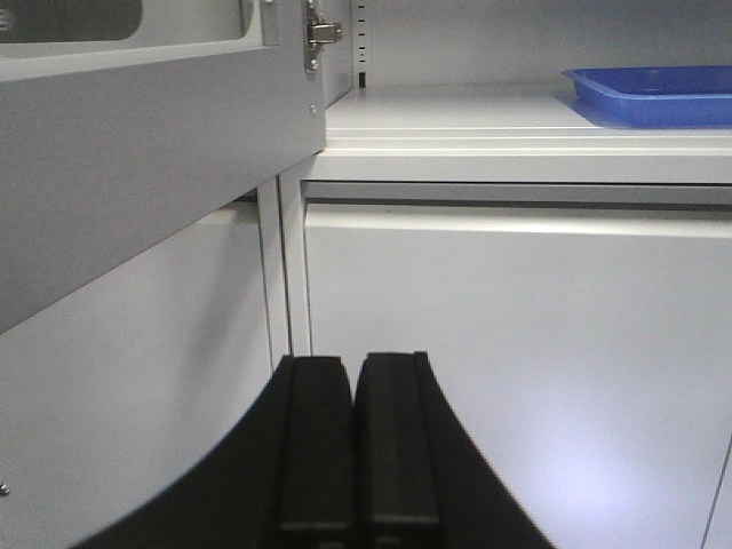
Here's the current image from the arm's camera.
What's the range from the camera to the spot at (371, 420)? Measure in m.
0.088 m
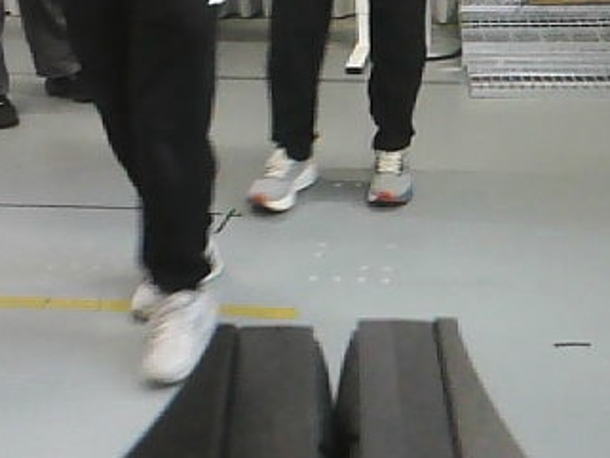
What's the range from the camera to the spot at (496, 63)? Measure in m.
3.203 m
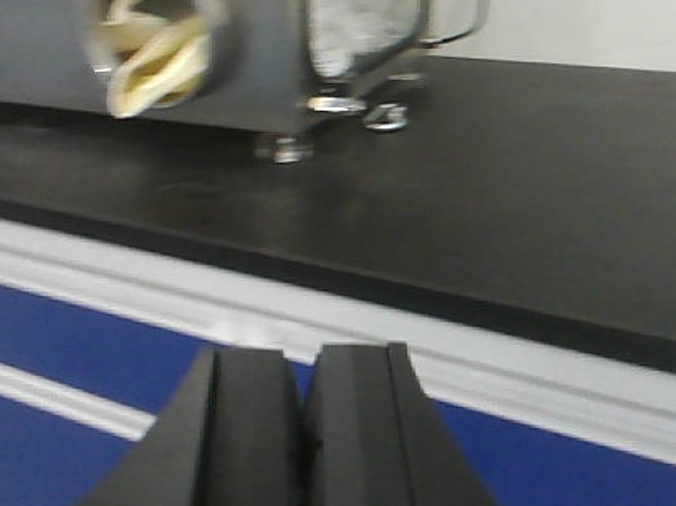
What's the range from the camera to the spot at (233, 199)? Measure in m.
0.706 m
